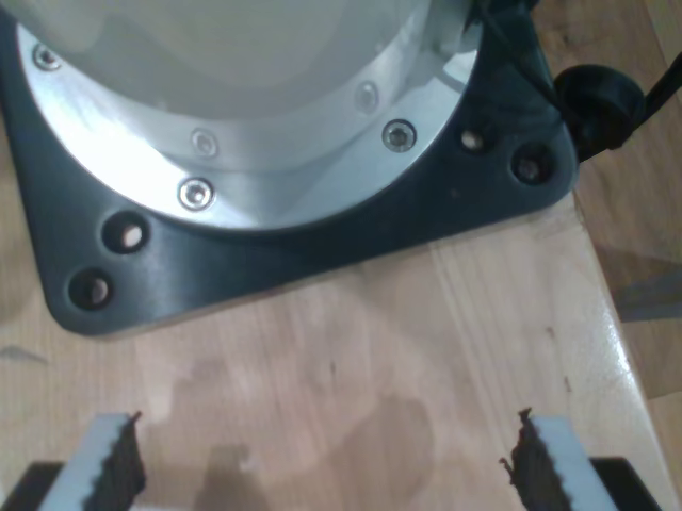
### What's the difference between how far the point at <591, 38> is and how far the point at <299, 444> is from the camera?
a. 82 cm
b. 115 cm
a. 82 cm

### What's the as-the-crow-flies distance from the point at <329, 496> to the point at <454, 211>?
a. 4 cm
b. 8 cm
b. 8 cm

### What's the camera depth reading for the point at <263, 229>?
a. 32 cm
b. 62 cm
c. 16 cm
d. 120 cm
c. 16 cm

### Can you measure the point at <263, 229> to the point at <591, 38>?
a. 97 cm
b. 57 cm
a. 97 cm

